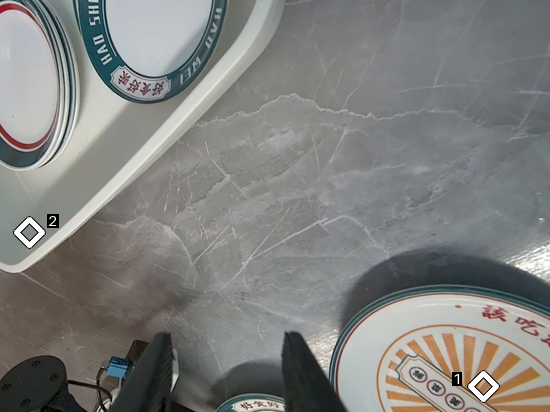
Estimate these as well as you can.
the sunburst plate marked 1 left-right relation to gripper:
right
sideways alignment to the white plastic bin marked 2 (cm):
24.5 to the left
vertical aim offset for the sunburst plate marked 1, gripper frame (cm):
16.2 down
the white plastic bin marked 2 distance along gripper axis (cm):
28.1
